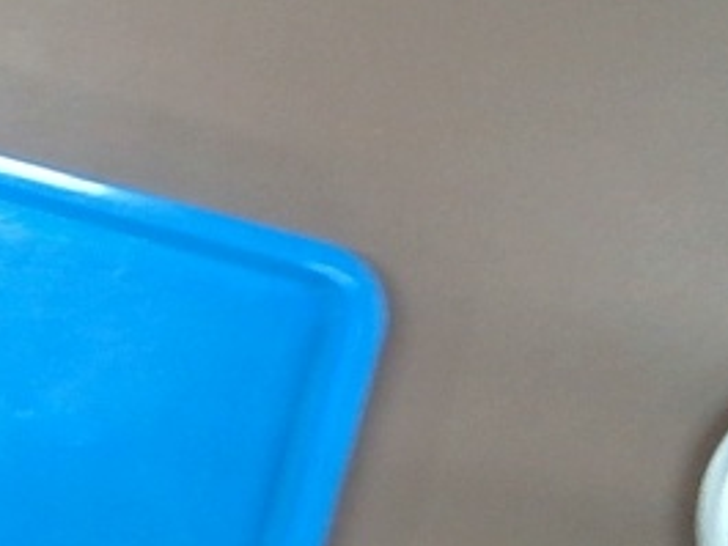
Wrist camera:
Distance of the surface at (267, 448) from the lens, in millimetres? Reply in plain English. About 563 mm.
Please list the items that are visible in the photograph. A blue tray, a partly visible white rounded object, and a brownish-grey surface
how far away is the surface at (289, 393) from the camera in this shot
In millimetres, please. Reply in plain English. 562 mm.
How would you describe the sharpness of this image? The image is somewhat blurry, with soft edges and little fine detail.
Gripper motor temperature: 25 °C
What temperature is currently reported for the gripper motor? 25 °C
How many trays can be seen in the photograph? One
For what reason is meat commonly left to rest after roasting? Resting allows the juices to redistribute, so that less liquid is lost when the meat is carved.
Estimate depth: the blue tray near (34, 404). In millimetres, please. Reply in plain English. It's about 552 mm away.
